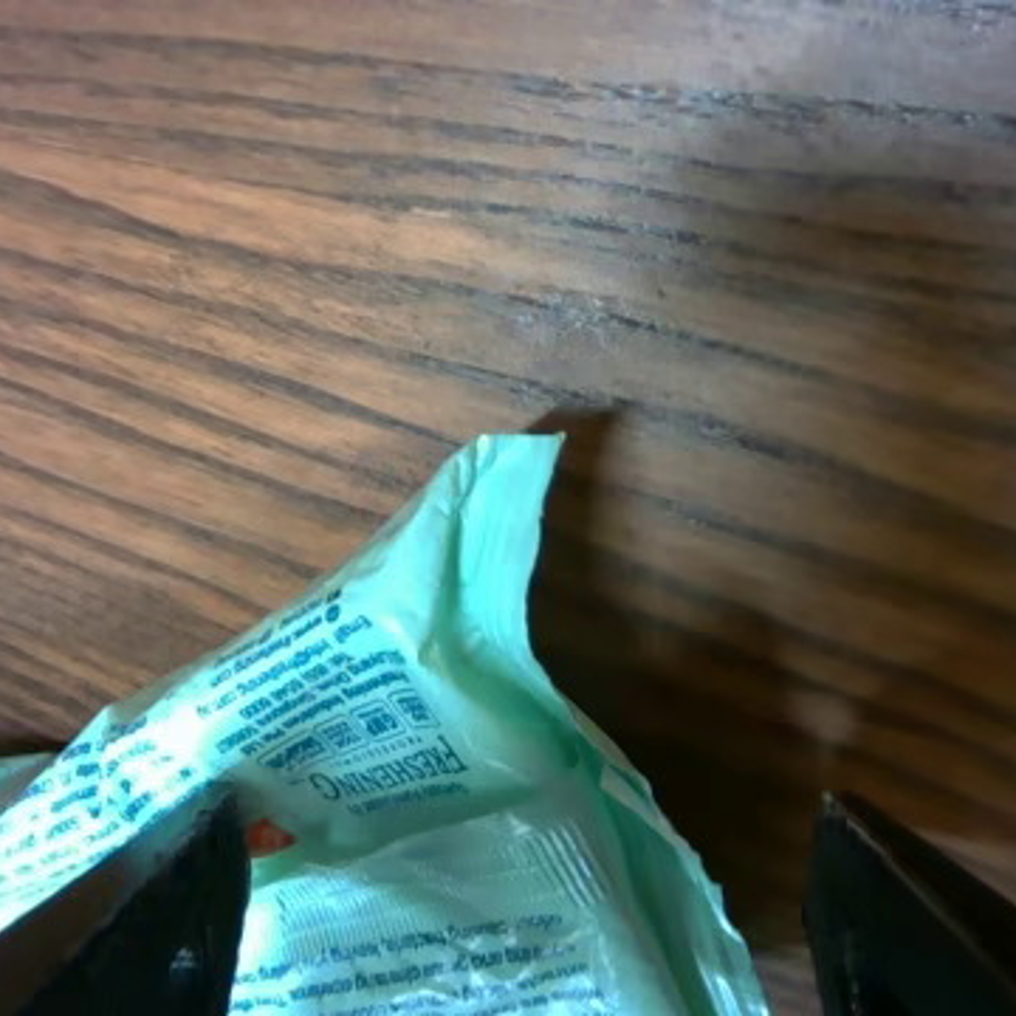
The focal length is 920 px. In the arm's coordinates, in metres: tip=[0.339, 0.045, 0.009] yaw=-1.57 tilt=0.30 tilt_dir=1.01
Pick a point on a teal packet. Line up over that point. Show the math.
Teal packet: pixel (484, 884)
Going straight down, the gripper lands at: (521, 835)
Offset right in the picture ~ -0.004 m
Offset up in the picture ~ -0.006 m
Picture right, in the arm's axes = (cos(yaw), sin(yaw)) = (cos(-1.57), sin(-1.57)) = (0.001, -1.000)
Picture up, in the arm's axes = (-sin(yaw), cos(yaw)) = (1.000, 0.001)
Move = offset right * picture right + offset up * picture up = -0.004 * (0.001, -1.000) + (-0.006) * (1.000, 0.001) = (-0.006, 0.004) m
New position = tip + move = (0.339, 0.045) + (-0.006, 0.004) = (0.333, 0.049) m
Length of the move = sqrt((-0.006)**2 + 0.004**2) = 0.007 m
Lined up already (within 0.02 m)? 0.007 < 0.02, so yes
